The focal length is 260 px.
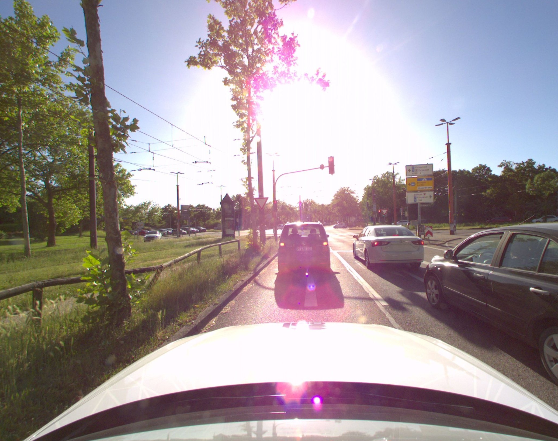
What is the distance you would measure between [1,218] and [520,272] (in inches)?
3231

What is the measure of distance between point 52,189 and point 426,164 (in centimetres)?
3680

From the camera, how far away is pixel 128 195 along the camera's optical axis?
31.7 m

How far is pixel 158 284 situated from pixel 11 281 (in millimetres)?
5801

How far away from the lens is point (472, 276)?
3429 mm

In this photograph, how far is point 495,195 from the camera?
66176mm

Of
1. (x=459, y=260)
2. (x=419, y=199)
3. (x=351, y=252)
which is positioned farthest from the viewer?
(x=419, y=199)

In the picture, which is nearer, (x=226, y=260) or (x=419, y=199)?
(x=226, y=260)

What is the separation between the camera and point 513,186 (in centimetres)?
5709

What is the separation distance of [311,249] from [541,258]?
5.68 meters

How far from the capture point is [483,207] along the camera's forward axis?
58.7 meters

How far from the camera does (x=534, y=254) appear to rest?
287 centimetres

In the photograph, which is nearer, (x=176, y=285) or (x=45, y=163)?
(x=176, y=285)

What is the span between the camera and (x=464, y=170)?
60.0 metres

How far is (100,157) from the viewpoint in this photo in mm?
3825

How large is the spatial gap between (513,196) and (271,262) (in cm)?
6804

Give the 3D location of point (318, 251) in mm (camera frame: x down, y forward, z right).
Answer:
(946, 7987, 1247)

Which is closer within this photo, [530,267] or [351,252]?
[530,267]

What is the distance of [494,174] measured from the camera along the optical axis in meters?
61.4

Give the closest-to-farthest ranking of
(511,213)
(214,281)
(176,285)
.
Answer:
1. (176,285)
2. (214,281)
3. (511,213)

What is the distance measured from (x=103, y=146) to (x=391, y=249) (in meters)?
7.48

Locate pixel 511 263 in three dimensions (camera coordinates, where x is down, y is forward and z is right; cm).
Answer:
(54, 306, 295)

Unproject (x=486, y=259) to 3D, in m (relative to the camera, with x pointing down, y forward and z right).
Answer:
(0.52, 3.30, 2.81)
